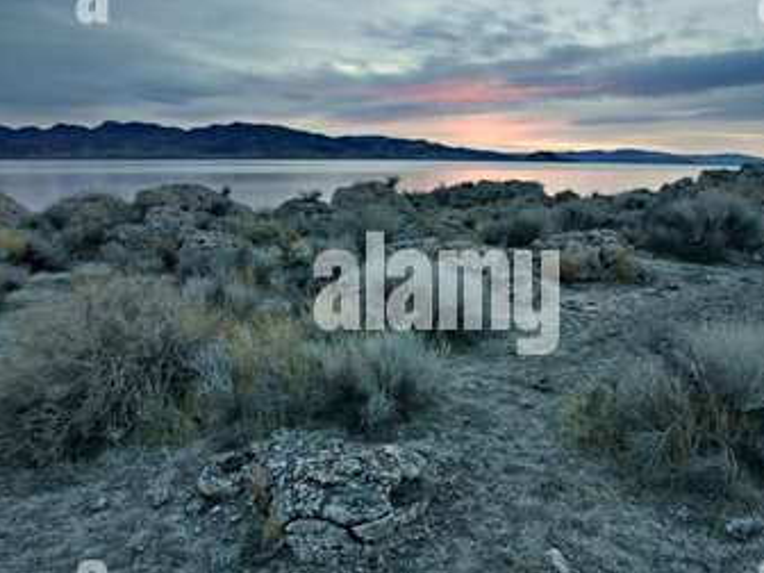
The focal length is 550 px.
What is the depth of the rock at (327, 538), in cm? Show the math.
Opposite edges: (283, 536), (361, 546)
Physical span ≈ 38.0 cm
Span in pixels = √((361 - 283)² + (546 - 536)²) = 79 px
Distance from the camera = focal length · physical span / span in pixels = 550 · 38.0 / 79 = 264.6 cm
